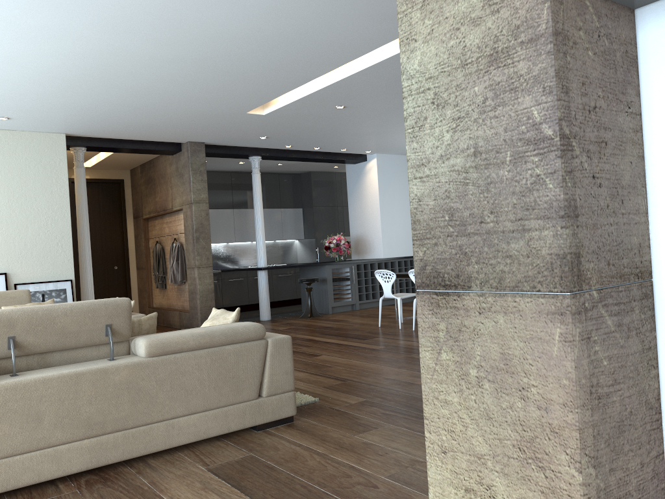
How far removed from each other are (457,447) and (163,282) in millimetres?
9329

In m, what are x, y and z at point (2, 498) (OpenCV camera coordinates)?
(-1.67, 1.26, 2.92)

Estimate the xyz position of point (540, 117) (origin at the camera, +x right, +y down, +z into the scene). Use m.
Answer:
(0.50, -0.31, 1.37)

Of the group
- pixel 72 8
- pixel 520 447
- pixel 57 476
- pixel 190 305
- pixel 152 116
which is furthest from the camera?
pixel 190 305

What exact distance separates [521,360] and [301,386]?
3658 millimetres

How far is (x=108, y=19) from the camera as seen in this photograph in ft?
14.3

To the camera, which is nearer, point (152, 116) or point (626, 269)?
point (626, 269)

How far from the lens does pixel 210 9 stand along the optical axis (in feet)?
14.1

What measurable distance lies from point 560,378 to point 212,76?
528 centimetres

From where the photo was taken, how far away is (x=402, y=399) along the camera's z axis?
4.30 meters

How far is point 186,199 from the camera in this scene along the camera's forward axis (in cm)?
915

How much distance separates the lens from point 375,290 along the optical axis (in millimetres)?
11291

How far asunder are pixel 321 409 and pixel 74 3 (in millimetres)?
3372

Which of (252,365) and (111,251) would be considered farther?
(111,251)

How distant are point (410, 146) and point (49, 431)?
247cm

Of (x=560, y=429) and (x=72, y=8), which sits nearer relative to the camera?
(x=560, y=429)

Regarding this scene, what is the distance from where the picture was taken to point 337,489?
2751 millimetres

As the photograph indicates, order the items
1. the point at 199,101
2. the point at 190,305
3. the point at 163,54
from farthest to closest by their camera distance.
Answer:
1. the point at 190,305
2. the point at 199,101
3. the point at 163,54

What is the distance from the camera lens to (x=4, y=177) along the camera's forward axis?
7.47 metres

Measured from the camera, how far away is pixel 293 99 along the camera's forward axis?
277 inches

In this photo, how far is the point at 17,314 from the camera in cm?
307

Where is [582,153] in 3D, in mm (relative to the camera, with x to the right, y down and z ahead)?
(604, -231, 1390)

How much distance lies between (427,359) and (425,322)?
110mm
